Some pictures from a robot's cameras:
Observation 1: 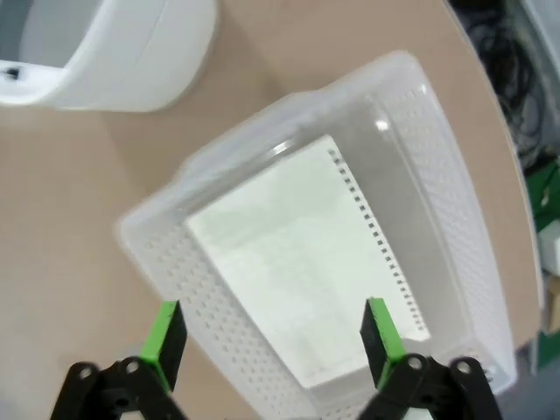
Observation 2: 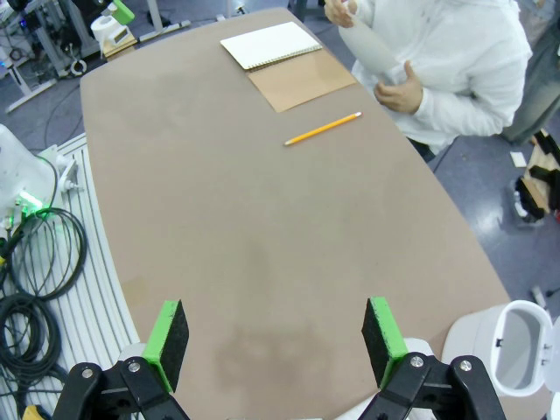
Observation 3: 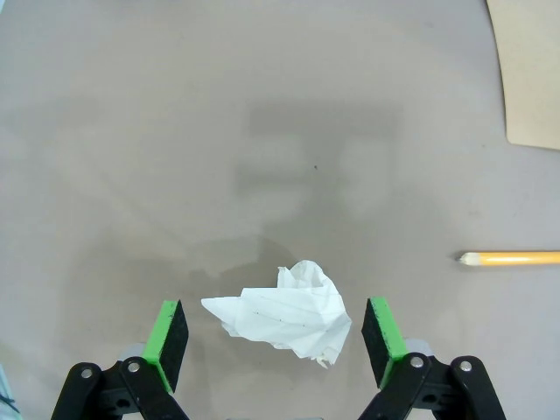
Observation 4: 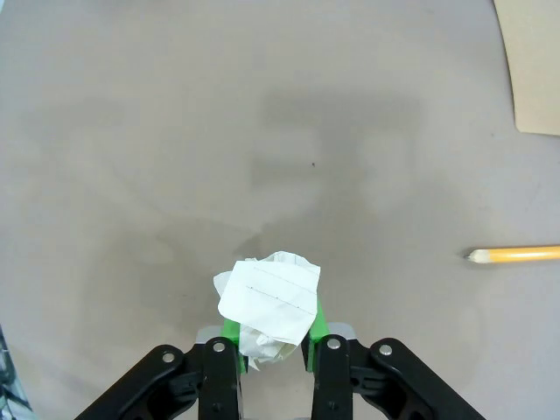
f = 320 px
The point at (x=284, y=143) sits 6.0 inches from the camera.
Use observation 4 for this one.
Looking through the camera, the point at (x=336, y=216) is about 6.1 inches away.
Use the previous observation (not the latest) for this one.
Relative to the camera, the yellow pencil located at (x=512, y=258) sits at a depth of 6.1 inches.
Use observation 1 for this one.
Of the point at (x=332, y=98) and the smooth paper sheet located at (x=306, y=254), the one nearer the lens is the point at (x=332, y=98).
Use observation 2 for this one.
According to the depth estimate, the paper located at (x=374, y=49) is 24.9 inches from the camera.
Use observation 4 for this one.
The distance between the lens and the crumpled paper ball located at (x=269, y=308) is 4.4 inches.
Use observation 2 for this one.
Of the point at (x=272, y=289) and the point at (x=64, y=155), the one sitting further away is the point at (x=64, y=155).
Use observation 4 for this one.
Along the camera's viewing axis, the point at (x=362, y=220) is 6.0 inches out.
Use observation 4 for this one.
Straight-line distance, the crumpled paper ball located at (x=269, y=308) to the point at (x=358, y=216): 2.7 inches.
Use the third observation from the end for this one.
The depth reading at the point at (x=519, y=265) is 57.4 inches.
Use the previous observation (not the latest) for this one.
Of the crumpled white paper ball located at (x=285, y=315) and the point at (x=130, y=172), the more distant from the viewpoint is the point at (x=130, y=172).
